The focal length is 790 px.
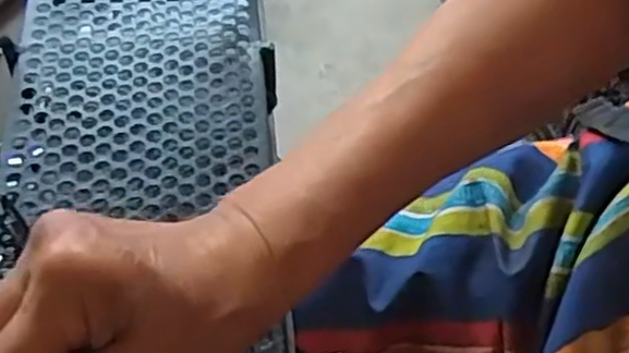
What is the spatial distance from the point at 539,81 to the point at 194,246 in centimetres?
16.6

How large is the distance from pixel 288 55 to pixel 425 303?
32.57 inches

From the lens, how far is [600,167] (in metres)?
0.459

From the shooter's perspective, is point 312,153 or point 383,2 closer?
point 312,153

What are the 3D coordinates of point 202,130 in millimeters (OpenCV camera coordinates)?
(-63, -26, 441)

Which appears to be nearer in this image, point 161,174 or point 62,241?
point 62,241

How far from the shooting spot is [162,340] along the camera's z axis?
273 mm

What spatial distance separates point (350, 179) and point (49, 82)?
0.744 ft

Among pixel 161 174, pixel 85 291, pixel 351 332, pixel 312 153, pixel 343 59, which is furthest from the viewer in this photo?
pixel 343 59

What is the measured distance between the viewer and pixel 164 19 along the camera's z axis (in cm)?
48.7

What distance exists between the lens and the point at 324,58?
125.2cm

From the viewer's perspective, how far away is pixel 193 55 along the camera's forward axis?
469 mm

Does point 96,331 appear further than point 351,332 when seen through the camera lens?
No

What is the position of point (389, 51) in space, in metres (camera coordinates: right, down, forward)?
(0.122, -0.204, 1.265)

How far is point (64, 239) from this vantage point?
0.880 ft

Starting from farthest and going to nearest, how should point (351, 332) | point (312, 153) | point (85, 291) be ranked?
point (351, 332)
point (312, 153)
point (85, 291)

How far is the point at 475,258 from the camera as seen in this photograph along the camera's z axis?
477mm

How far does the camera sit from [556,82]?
34.8 centimetres

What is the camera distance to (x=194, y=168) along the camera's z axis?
0.428 meters

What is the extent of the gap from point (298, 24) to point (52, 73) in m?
0.874

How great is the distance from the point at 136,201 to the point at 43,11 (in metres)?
0.156

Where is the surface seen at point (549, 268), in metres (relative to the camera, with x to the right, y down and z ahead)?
(0.137, 0.053, 0.461)

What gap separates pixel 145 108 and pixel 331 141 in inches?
6.24
